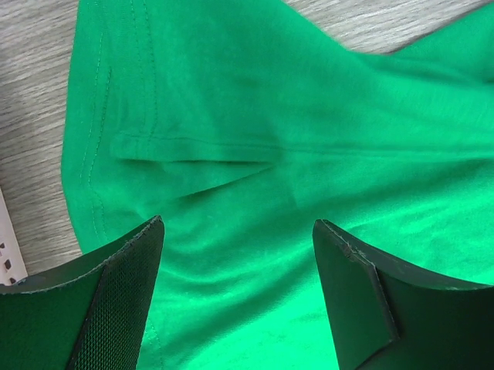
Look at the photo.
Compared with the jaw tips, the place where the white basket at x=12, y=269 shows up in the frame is lower.
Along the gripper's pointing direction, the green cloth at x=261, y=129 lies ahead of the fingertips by 0.04 m.
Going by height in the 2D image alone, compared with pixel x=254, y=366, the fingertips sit higher.
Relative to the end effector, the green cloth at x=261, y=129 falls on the right.
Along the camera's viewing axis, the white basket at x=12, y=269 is 0.18 m out.
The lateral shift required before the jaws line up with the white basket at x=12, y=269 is 0.13 m left.
